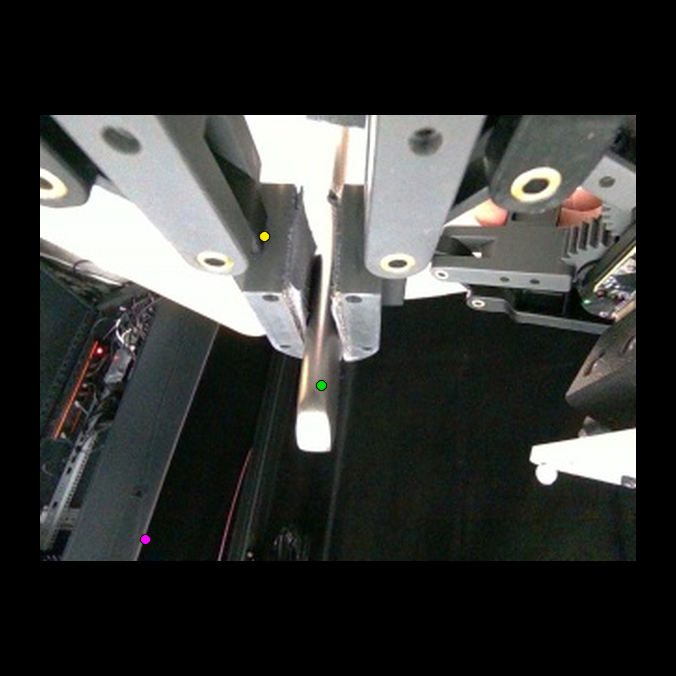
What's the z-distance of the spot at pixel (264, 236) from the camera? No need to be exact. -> 81 mm
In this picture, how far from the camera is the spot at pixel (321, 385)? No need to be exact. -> 88 mm
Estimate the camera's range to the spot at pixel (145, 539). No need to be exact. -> 1162 mm
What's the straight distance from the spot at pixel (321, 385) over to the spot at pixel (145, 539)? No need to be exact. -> 1323 mm
